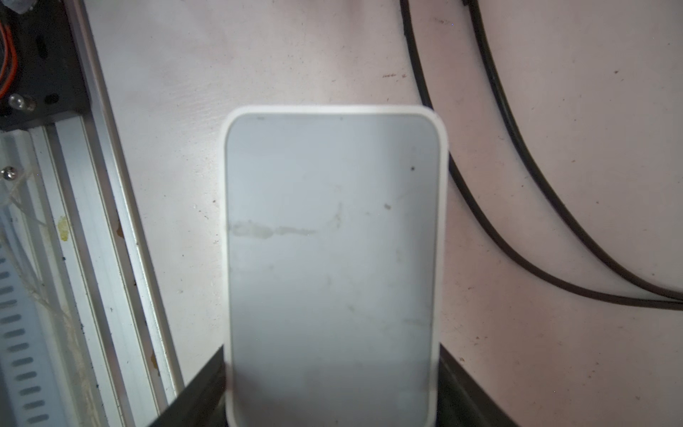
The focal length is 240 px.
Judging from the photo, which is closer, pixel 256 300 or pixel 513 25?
pixel 256 300

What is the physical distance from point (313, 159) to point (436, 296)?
0.055 meters

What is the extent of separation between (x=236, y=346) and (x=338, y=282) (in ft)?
0.124

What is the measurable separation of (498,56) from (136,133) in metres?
0.286

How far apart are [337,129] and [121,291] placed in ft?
0.717

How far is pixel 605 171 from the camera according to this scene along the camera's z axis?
7.37 inches

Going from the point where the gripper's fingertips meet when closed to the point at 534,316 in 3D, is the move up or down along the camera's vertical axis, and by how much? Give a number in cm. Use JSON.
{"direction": "down", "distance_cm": 2.7}

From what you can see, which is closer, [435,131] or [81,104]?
[435,131]

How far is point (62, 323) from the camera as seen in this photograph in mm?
187

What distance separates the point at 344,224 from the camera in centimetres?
7.4

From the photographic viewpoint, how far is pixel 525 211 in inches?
7.40

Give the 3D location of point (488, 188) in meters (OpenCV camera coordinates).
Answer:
(0.127, -0.018, 0.187)

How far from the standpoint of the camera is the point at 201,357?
0.627ft

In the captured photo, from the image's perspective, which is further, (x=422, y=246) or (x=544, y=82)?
(x=544, y=82)

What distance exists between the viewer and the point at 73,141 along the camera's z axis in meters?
0.185

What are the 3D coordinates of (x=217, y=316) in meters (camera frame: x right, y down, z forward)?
(-0.087, 0.077, 0.190)

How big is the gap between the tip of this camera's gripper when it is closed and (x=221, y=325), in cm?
13.2

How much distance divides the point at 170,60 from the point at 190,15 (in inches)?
1.40

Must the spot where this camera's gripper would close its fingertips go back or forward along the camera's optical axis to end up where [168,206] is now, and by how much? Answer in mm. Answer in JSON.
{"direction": "forward", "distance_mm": 93}

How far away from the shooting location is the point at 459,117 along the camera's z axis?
0.185 meters

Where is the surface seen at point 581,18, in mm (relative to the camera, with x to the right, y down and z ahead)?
(195, -140, 183)

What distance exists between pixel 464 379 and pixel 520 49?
0.747ft

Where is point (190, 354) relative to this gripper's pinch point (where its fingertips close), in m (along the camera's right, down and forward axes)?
(-0.108, 0.055, 0.097)

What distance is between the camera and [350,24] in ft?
0.600

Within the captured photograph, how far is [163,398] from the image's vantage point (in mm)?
191
